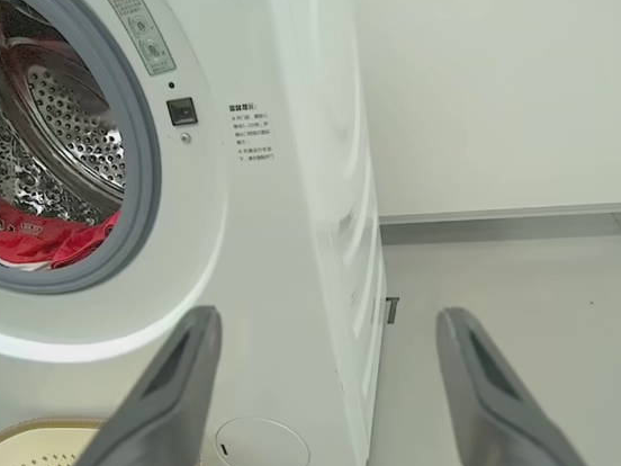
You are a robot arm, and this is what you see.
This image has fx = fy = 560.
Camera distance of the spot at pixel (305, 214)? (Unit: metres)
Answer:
Approx. 0.429 meters.
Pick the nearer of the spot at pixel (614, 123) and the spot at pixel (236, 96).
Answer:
The spot at pixel (236, 96).
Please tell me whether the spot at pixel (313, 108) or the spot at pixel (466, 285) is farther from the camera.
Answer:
The spot at pixel (466, 285).
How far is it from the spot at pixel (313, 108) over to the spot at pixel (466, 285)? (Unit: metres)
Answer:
Approx. 0.575 meters.
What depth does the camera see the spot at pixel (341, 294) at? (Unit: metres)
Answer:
Approx. 0.526 meters.
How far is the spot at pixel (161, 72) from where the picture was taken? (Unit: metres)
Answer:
Approx. 0.412 meters.
